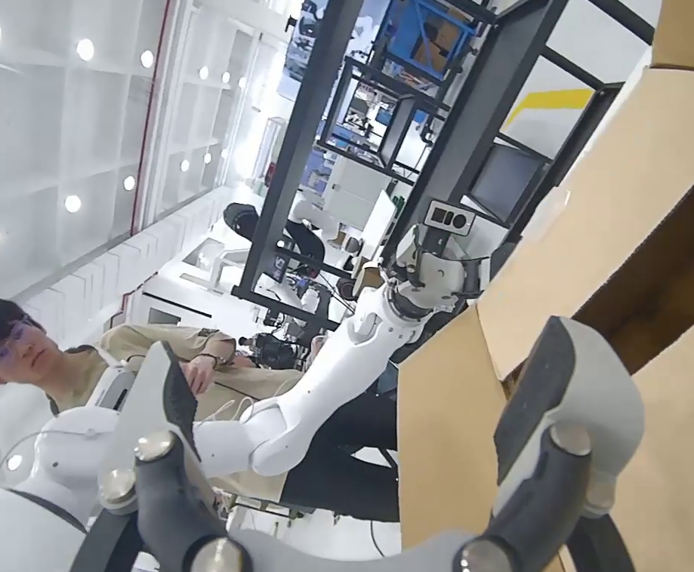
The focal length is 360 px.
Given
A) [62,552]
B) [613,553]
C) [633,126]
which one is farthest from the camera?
[62,552]

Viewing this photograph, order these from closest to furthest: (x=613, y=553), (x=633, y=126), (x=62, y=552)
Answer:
(x=613, y=553)
(x=633, y=126)
(x=62, y=552)

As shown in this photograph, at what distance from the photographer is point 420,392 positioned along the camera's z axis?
0.356 metres

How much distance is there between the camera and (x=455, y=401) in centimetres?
30.6

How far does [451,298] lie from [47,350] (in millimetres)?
1143

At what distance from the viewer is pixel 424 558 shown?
0.059m

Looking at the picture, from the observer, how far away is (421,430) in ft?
1.055

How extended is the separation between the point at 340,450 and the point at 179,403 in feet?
3.200

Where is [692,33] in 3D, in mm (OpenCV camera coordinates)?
(198, -146, 189)

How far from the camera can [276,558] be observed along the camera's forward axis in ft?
0.200

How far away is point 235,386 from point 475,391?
0.886 m

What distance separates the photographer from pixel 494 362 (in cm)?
29.2

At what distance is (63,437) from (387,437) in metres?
0.760

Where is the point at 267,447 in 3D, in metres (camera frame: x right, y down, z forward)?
(-0.140, 0.284, 0.626)

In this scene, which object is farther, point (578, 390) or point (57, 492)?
point (57, 492)

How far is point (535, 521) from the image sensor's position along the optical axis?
0.187 ft

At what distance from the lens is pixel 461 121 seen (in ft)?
2.886

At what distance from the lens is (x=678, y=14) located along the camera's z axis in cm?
19.4

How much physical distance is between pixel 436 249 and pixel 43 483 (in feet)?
1.793

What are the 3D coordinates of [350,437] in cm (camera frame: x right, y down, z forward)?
(0.1, 42.8, 99.7)

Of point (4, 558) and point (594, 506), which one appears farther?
point (4, 558)

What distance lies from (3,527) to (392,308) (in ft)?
1.498
